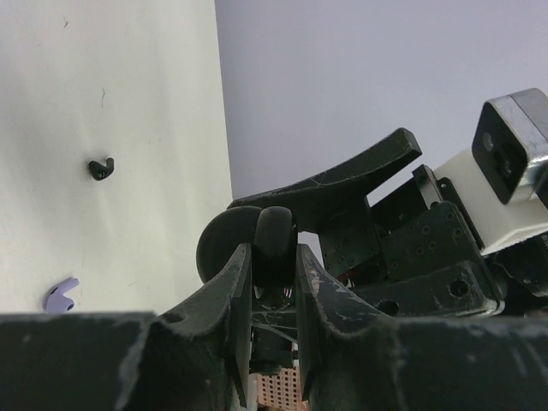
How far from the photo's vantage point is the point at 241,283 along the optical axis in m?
0.10

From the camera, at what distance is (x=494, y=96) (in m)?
0.63

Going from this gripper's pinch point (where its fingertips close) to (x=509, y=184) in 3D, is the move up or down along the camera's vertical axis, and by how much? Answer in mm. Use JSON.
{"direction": "up", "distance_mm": 29}

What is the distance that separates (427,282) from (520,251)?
0.10 meters

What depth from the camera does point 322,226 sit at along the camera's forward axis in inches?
9.76

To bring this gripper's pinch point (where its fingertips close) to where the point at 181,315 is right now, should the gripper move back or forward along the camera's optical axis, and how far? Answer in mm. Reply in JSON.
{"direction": "back", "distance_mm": 77}

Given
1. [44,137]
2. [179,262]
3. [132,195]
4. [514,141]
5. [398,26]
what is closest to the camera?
[514,141]

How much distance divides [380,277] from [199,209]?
1.173 ft

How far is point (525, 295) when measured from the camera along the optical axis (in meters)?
0.24

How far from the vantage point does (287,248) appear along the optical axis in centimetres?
14.3

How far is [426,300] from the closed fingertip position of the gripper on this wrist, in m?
0.08

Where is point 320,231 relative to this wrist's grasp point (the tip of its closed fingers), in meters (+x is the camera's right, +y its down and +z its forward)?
(0.033, 0.001, 0.103)

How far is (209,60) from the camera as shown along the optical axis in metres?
0.55

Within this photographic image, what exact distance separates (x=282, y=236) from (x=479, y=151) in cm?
11.8

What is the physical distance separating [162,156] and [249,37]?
372 millimetres

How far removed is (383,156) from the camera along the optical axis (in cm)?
20.2

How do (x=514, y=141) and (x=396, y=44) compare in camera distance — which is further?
(x=396, y=44)

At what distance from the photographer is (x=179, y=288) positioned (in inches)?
17.63

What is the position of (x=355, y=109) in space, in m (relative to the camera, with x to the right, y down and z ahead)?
(0.153, -0.192, 0.669)

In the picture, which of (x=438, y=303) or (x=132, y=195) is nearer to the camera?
(x=438, y=303)

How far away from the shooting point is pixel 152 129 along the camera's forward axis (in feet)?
1.21

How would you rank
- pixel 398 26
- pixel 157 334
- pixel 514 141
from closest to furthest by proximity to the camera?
pixel 157 334, pixel 514 141, pixel 398 26

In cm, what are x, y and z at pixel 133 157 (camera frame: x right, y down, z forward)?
(-14.5, -4.7, 33.1)

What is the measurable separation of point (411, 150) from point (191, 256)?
1.230ft

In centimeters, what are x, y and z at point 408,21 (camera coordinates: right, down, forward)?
(23.5, -33.1, 59.9)

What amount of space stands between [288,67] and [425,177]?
525 millimetres

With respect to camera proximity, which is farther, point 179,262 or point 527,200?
point 179,262
